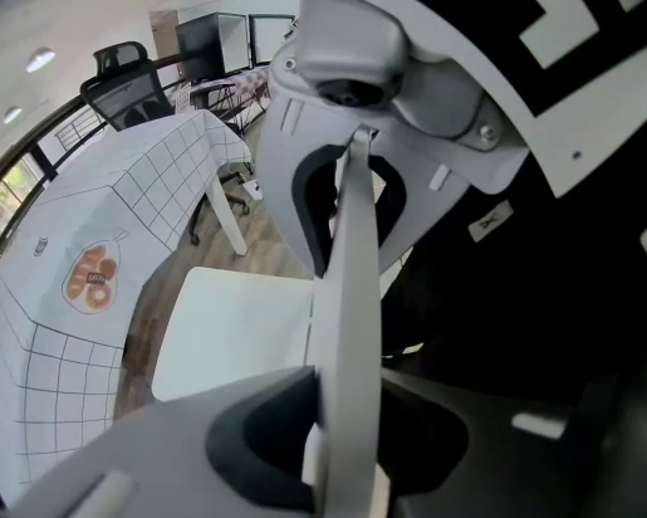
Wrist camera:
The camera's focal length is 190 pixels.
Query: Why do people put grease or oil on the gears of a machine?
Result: It reduces friction and wear so the gears turn smoothly and last longer.
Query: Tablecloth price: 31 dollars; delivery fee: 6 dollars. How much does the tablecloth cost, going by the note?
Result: 31 dollars
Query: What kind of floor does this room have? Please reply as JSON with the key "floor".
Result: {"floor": "wood-look planks"}
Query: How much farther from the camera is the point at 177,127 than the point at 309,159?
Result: 12.3 in
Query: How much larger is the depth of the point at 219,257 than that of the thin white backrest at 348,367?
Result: 39.0 in
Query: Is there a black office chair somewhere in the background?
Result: Yes, there is a black office chair in the background.
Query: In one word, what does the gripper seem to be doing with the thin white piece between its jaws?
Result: Gripping
